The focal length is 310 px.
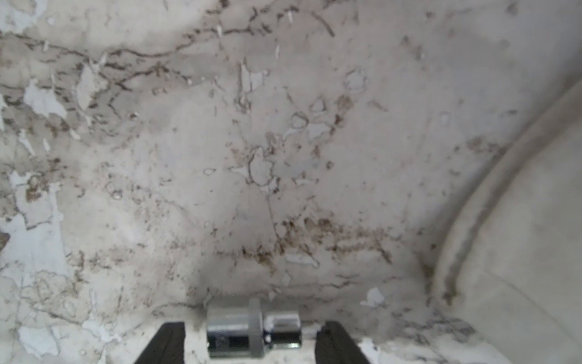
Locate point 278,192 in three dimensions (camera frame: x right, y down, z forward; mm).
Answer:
(-5, 3, 97)

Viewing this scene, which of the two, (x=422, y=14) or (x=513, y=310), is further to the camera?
(x=513, y=310)

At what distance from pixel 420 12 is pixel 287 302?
0.298 feet

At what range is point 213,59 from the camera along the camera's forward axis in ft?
0.275

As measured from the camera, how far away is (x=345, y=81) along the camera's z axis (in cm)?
9.0

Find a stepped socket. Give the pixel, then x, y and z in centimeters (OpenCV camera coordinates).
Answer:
(250, 335), at (-1.3, 4.3, 9.4)

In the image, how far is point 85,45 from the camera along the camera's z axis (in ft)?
0.255

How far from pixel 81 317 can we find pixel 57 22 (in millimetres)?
91

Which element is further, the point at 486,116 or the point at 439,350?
the point at 439,350

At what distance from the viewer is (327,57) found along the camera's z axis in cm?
8.8

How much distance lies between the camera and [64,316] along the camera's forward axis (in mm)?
100

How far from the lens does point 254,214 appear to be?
9.8cm

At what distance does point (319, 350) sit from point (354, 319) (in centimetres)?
1.9

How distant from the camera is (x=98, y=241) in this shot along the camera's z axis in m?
0.094

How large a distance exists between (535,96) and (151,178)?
0.114 metres

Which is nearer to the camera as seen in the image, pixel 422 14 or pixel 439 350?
pixel 422 14

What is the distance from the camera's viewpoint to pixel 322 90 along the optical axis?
9.0cm

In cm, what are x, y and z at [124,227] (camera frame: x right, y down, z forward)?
(-5.5, 1.4, 9.4)
